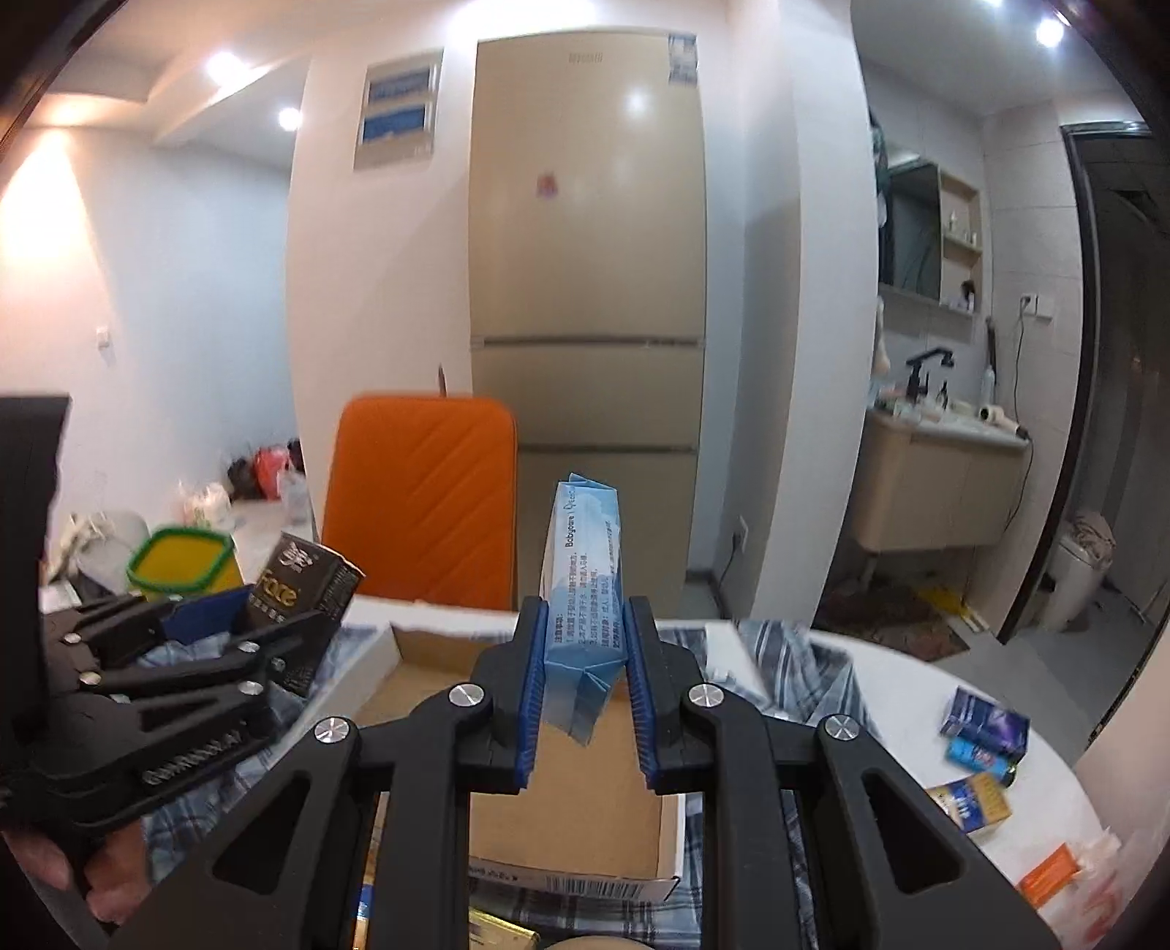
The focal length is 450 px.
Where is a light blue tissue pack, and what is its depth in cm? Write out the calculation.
Position in the image: (583, 549)
Edges: (548, 609), (621, 608)
Size in pixels = sqrt((621 - 548)**2 + (609 - 608)**2) = 73 px
Actual size ~ 1.8 cm
Distance = focal length * actual size / size in pixels = 450 * 1.8 / 73 = 11.1 cm
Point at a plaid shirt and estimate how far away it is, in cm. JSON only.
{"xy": [810, 681], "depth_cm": 32.6}
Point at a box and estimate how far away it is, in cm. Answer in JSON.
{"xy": [586, 829], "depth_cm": 22.2}
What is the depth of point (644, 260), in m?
0.85
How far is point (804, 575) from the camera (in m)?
1.22
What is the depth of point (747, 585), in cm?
132.7
